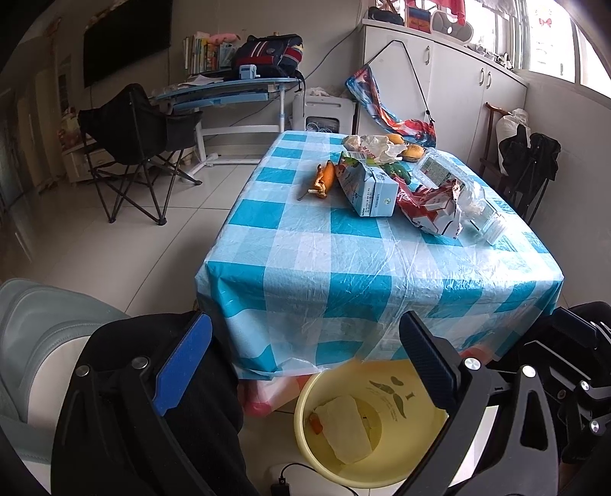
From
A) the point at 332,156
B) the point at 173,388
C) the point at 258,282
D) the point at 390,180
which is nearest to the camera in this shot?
the point at 173,388

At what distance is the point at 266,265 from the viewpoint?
0.200 metres

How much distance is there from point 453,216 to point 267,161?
1.012ft

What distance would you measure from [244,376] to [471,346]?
331 mm

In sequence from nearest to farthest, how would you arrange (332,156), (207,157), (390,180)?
(390,180) < (332,156) < (207,157)

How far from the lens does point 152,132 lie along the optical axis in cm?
74.7

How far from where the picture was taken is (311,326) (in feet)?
0.741

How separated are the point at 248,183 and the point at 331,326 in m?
0.225

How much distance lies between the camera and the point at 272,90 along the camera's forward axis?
37.38 inches

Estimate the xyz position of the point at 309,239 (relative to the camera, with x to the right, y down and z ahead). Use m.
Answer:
(0.005, -0.009, 0.233)

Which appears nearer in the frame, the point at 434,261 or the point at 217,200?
the point at 434,261

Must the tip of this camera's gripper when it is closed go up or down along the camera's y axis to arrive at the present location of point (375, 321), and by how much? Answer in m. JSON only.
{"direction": "down", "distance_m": 0.037}

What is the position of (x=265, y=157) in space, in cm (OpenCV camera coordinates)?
(-7.0, -16.6, 40.7)

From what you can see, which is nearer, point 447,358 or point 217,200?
point 447,358

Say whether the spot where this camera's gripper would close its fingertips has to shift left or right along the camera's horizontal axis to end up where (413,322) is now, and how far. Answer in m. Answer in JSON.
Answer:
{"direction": "right", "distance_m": 0.050}

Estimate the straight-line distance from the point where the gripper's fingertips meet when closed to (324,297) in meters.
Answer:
0.069

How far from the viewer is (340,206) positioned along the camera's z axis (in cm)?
28.6

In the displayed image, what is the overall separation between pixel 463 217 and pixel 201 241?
893mm

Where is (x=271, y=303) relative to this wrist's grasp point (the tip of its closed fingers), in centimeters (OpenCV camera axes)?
(-2.9, 1.5, 7.6)

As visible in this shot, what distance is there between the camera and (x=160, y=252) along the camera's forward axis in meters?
0.831

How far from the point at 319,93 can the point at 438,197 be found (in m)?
1.234

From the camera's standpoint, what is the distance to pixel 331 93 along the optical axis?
1.195 metres

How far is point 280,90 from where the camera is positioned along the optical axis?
1.015 m

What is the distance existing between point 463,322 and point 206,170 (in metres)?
1.590

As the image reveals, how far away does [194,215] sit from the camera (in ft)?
3.378

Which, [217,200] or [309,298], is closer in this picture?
[309,298]

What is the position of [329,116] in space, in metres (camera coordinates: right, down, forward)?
(0.147, -0.756, 1.197)
